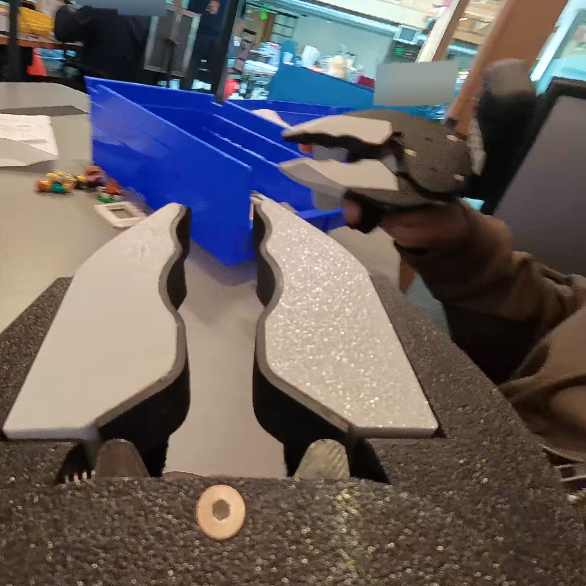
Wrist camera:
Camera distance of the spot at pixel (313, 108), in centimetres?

Approximately 92.7 cm.

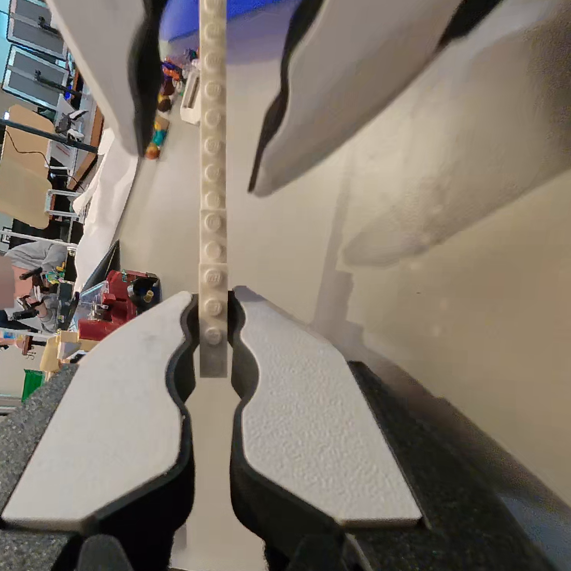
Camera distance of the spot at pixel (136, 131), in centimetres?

Approximately 10.0 cm.

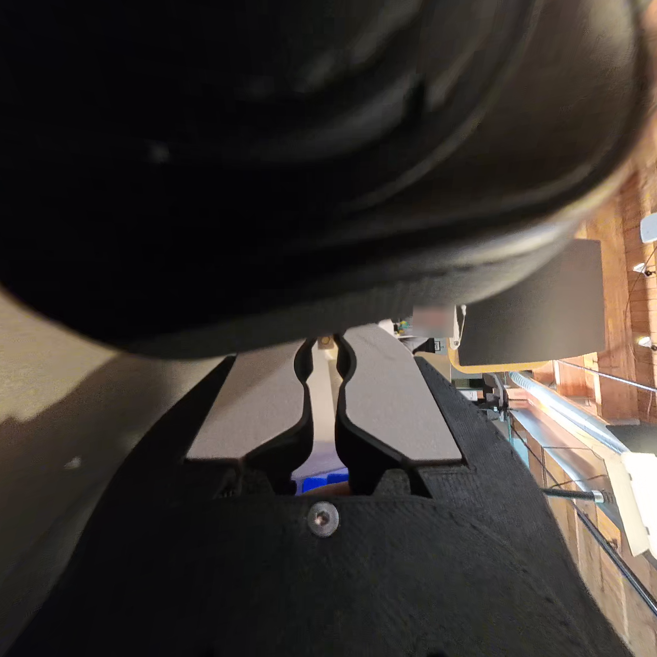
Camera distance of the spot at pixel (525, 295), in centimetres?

Approximately 65.3 cm.

